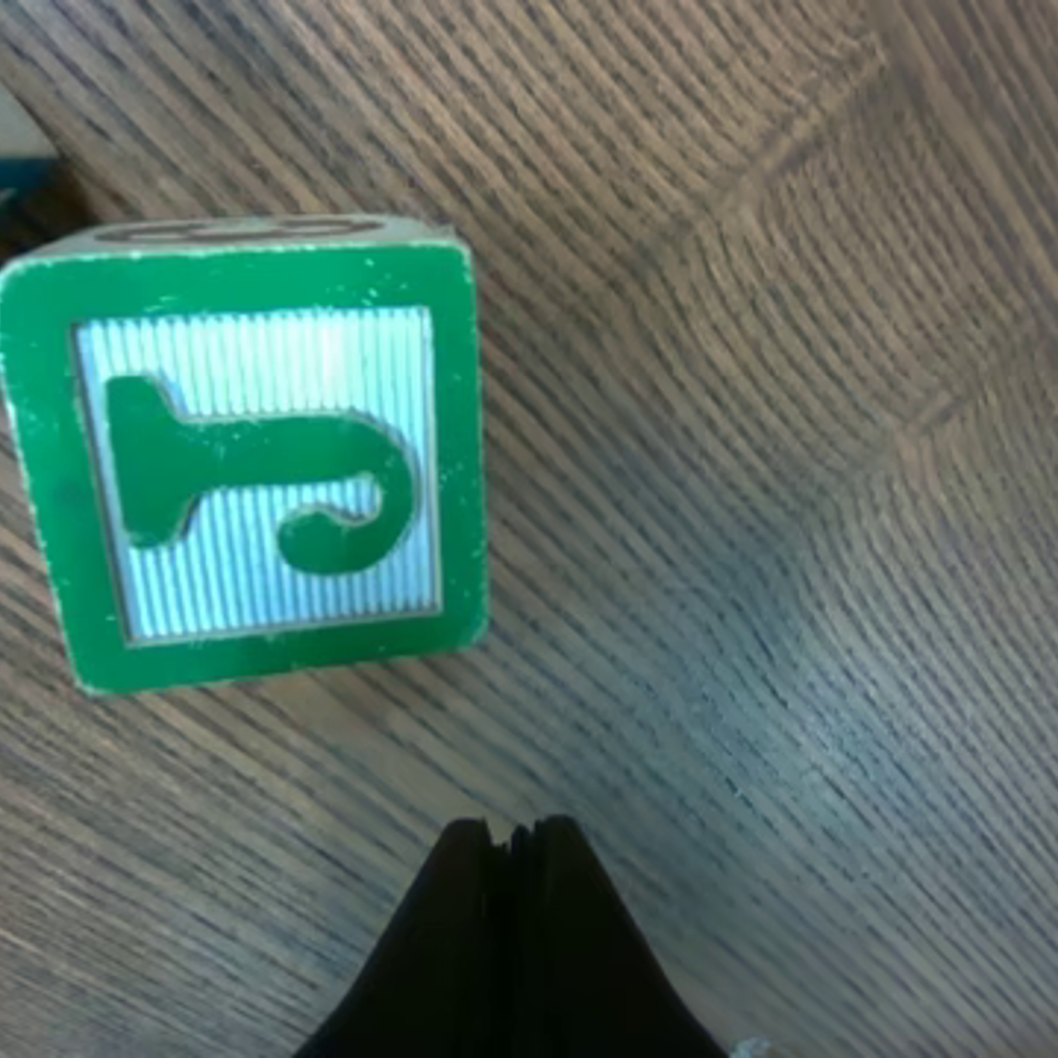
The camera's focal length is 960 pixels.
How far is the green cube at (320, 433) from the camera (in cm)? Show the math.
Real size: about 3.0 cm
Edges: (24, 471), (481, 414)
Apparent size = sqrt((481 - 24)^2 + (471 - 414)^2) = 461 px
Distance = focal length * real size / apparent size = 960 * 3.0 / 461 = 6.2 cm
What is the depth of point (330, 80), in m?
0.08
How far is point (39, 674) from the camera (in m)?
0.10
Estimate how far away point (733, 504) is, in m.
0.11
